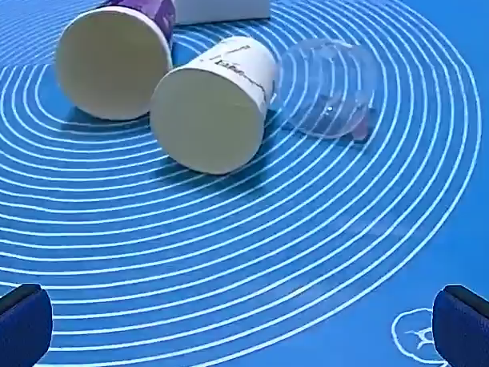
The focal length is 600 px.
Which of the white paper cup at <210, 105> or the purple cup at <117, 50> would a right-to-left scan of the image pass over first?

the white paper cup

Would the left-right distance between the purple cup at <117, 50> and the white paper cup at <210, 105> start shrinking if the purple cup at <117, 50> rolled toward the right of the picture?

yes

